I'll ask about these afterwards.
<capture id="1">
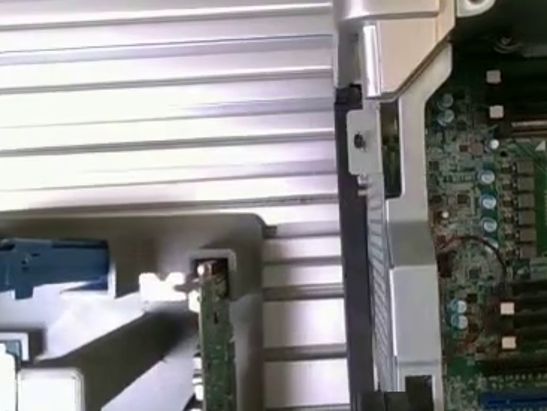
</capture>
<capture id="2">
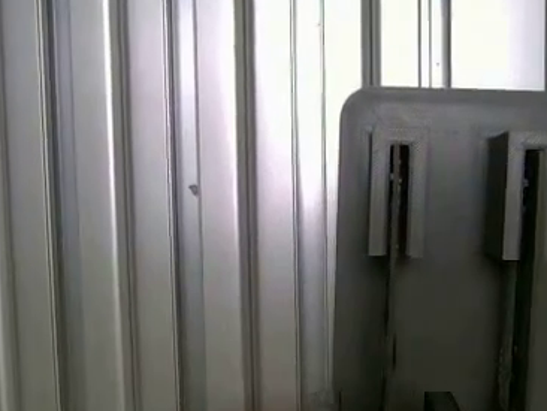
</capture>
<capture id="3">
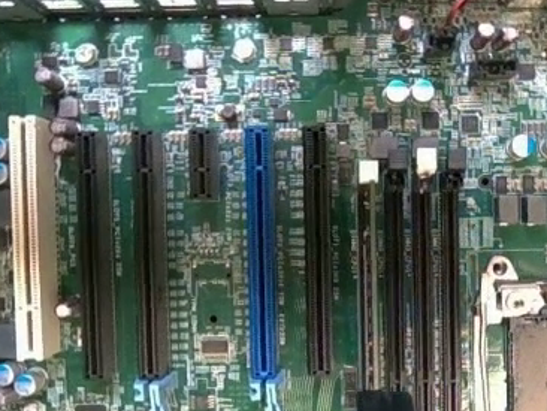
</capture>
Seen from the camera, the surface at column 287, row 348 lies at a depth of 21.8 cm.
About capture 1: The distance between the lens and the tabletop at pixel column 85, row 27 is 39.9 cm.
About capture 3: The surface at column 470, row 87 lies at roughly 21.5 cm from the camera.
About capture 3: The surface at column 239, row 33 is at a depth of 22.5 cm.
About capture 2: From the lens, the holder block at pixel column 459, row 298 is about 17.5 cm away.
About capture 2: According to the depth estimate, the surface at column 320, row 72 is 19.0 cm from the camera.
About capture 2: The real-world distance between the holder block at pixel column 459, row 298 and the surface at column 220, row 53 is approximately 10.8 cm.
